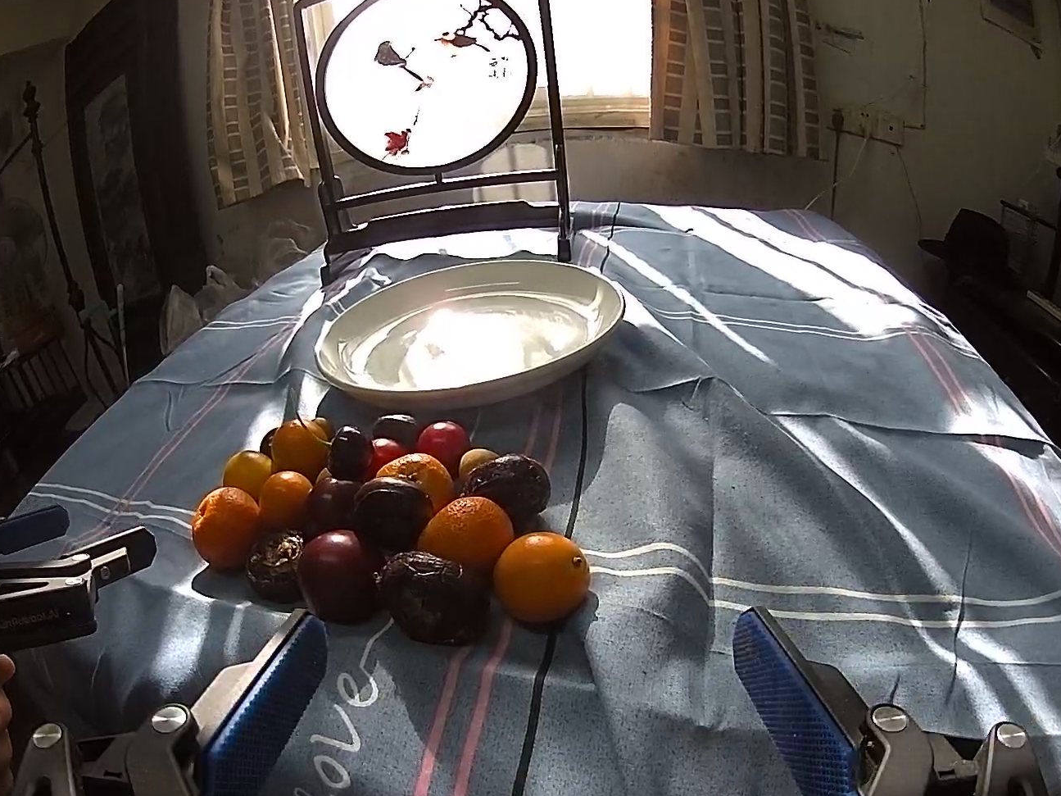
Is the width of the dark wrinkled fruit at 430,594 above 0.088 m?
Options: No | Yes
No
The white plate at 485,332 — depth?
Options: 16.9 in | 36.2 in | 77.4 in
16.9 in
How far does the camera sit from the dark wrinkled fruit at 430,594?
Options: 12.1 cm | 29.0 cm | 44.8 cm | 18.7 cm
18.7 cm
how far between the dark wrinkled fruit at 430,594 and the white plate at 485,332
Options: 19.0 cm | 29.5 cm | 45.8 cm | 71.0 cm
29.5 cm
